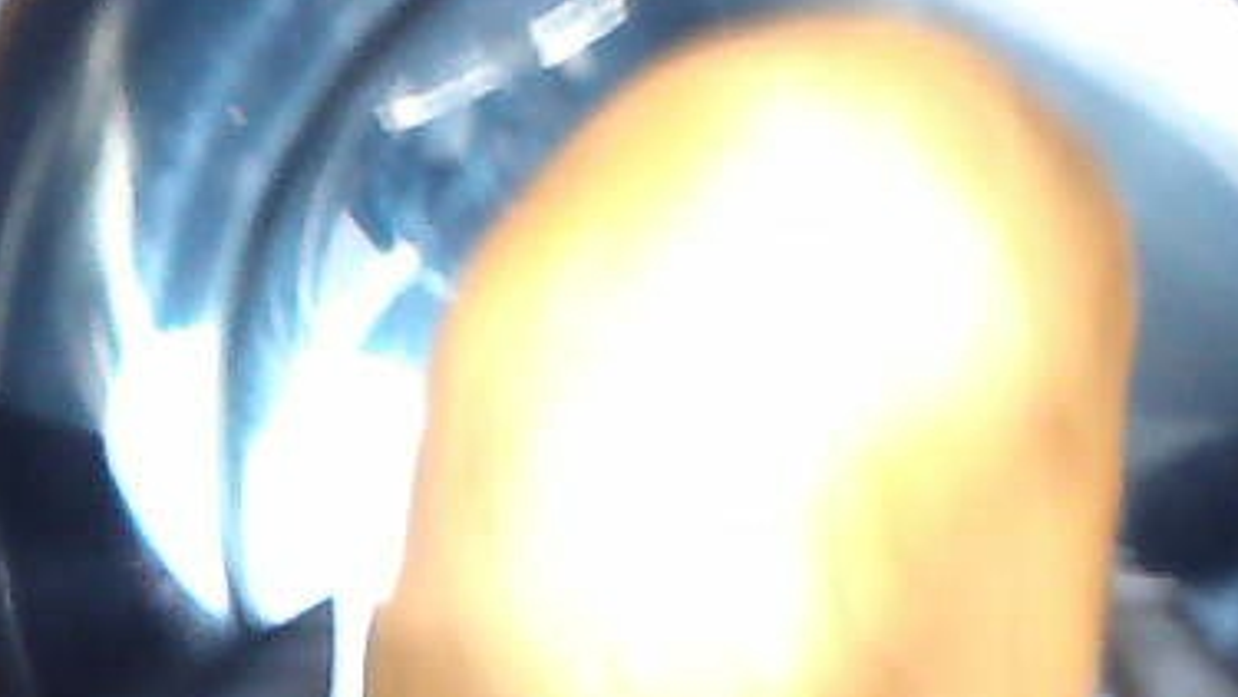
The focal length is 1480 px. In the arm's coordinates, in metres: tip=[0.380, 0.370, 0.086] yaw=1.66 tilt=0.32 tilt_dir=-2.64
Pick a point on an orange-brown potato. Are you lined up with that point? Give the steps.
Orange-brown potato: at (734, 652)
Going straight down, the gripper lands at: (747, 606)
Error right in the picture ≈ 0.004 m
Error up in the picture ≈ 0.006 m (measured parallel to the ground, though from here the point appears below the landing spot)
Picture right, in the arm's axes = (cos(yaw), sin(yaw)) = (cos(1.66), sin(1.66)) = (-0.089, 0.996)
Picture up, in the arm's axes = (-sin(yaw), cos(yaw)) = (-0.996, -0.089)
Move = error right * picture right + error up * picture up = 0.004 * (-0.089, 0.996) + 0.006 * (-0.996, -0.089) = (-0.006, 0.003) m
Target = tip + move = (0.380, 0.370) + (-0.006, 0.003) = (0.374, 0.373) m
Distance to move = sqrt((-0.006)^2 + 0.003^2) = 0.007 m
Lined up (within 0.02 m)? 0.007 < 0.02, so yes
